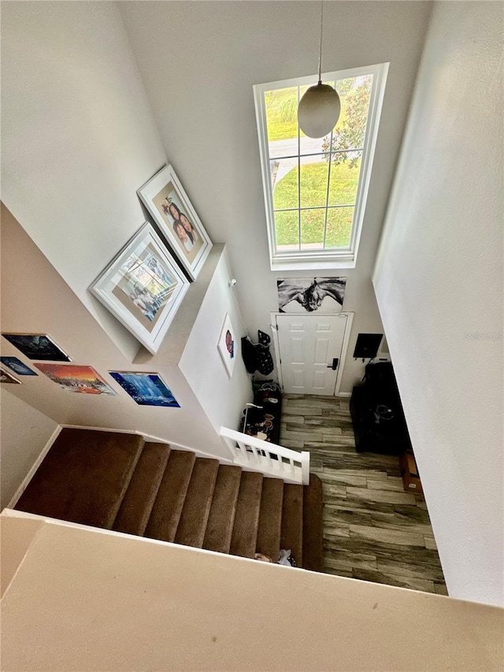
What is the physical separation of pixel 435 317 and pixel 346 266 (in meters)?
1.41

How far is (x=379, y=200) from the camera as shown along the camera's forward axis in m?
2.06

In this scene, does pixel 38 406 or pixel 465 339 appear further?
pixel 38 406

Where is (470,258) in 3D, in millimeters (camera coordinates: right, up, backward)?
(802, 283, -996)

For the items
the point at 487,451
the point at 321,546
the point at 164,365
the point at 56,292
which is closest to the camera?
the point at 487,451

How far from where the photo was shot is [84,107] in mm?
1295

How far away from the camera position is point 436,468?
4.23 ft

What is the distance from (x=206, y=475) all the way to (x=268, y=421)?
3.66 ft

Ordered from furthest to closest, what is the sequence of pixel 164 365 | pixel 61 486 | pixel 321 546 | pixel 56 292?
pixel 321 546
pixel 61 486
pixel 164 365
pixel 56 292

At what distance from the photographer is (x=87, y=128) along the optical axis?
1.31 meters

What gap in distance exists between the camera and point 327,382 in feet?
12.5

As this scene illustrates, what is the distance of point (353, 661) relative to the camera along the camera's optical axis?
490 millimetres

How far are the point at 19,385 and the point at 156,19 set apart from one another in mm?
2453

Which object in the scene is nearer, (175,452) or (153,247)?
(153,247)

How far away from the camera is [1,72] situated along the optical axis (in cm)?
96

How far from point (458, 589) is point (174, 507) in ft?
6.02

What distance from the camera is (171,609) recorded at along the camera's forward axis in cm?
55

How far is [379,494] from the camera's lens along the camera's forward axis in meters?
2.94

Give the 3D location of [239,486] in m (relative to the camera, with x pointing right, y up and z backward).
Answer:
(-0.12, -1.43, -2.57)

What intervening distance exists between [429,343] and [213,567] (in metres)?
1.29

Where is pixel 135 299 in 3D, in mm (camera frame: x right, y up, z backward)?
(-657, 203, -1524)

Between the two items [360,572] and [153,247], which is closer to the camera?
[153,247]

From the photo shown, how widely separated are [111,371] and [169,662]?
146 centimetres
